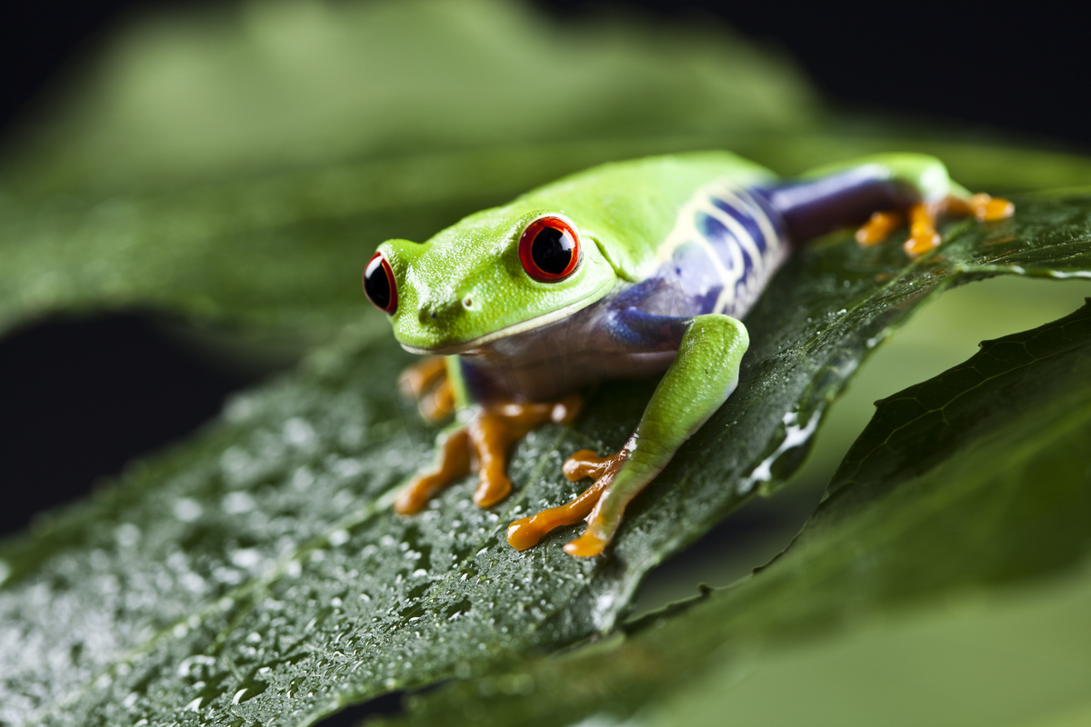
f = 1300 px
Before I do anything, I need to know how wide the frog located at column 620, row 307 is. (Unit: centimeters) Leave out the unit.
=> 2.3
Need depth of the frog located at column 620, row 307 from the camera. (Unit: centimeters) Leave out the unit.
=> 10.2
